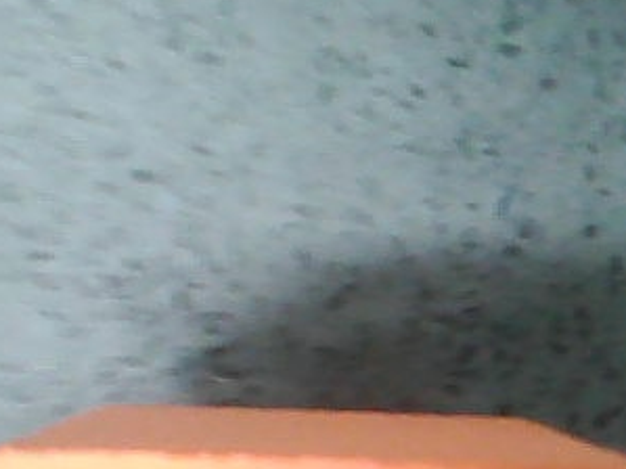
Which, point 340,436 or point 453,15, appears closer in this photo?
point 340,436

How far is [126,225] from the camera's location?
167mm

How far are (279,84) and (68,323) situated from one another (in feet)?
0.169

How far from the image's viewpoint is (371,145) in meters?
0.167

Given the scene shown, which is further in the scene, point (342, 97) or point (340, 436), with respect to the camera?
point (342, 97)

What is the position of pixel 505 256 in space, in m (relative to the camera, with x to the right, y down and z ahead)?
(0.031, 0.004, 0.164)

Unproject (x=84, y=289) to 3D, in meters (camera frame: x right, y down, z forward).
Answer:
(-0.037, 0.009, 0.166)

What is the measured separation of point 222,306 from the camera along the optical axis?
0.165 metres

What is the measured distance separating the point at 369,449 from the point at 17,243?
0.092 metres

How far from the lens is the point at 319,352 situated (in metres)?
0.164

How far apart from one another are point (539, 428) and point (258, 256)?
0.059 metres

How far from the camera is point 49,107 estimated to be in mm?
169

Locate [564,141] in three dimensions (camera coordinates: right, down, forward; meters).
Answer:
(0.040, -0.015, 0.166)

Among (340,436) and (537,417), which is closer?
(340,436)

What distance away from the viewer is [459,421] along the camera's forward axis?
12.9 centimetres

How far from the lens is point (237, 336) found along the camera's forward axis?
6.47 inches

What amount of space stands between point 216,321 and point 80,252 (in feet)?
0.081

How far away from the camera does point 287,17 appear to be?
0.170 metres

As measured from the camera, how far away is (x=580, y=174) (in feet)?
0.543

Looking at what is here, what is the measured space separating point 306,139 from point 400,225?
21 mm
